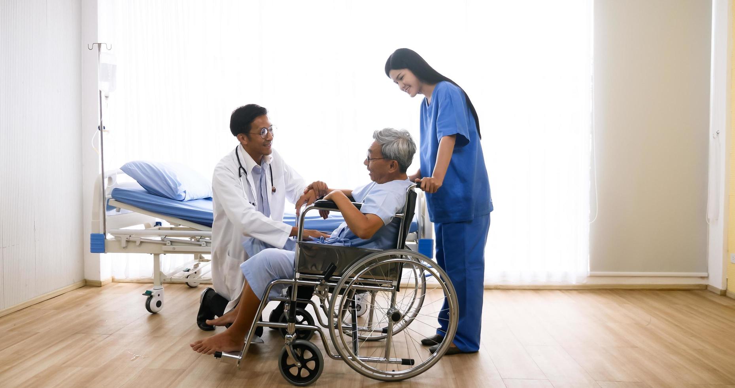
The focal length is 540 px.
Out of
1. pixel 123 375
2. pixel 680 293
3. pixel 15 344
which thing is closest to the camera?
pixel 123 375

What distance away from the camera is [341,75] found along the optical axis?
11.7 feet

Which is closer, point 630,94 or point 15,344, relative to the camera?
point 15,344

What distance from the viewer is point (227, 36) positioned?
3.58 meters

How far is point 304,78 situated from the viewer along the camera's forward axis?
3.60 meters

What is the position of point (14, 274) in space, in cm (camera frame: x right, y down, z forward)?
(-193, 44, 293)

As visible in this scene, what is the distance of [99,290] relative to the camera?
344 centimetres

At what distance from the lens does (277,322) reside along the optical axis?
7.77 feet

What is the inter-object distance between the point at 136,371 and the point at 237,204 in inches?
28.7

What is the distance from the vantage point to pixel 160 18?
11.7 feet

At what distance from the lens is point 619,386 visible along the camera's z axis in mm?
1910

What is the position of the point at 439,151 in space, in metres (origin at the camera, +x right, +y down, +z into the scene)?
(0.28, -0.17, 2.10)

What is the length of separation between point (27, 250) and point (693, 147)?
4188mm

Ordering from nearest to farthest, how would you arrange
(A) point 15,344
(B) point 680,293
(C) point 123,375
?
(C) point 123,375, (A) point 15,344, (B) point 680,293

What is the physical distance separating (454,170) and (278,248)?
2.56 ft

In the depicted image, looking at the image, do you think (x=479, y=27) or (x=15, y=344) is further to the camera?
(x=479, y=27)

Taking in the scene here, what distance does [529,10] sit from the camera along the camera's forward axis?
11.6ft

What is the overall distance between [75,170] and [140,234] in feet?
3.66

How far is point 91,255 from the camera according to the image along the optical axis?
3.56m

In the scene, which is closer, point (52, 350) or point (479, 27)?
point (52, 350)

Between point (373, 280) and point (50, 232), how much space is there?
238 cm

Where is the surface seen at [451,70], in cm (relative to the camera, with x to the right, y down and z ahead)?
(56, -82, 354)

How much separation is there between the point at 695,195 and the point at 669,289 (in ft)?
2.14
